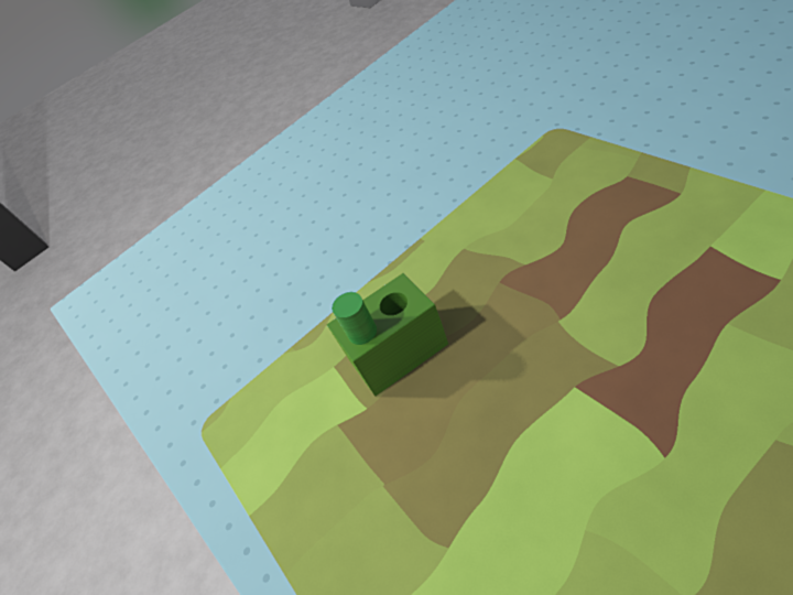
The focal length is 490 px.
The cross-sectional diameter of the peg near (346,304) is 2 cm.
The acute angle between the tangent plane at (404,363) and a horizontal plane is 90°.
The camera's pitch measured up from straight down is 42°.
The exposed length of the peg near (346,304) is 3 cm.
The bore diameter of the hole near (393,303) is 2 cm.
